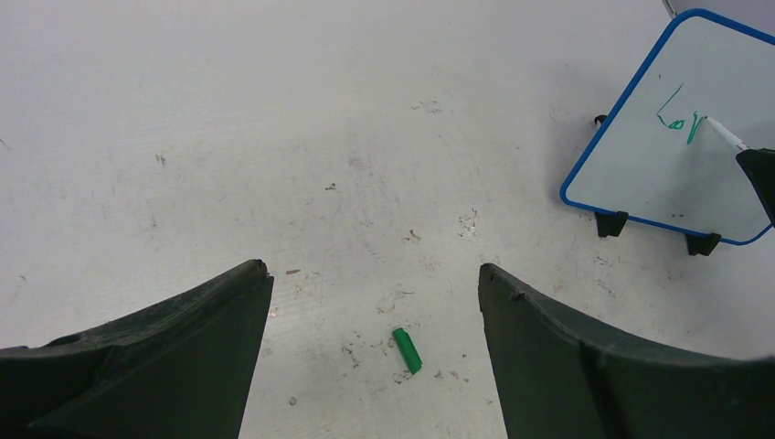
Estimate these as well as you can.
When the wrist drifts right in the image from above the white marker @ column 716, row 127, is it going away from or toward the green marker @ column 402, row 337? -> away from
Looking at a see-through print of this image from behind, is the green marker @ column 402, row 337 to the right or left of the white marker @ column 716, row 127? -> right
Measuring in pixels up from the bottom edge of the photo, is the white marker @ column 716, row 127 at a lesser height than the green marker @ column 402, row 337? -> no
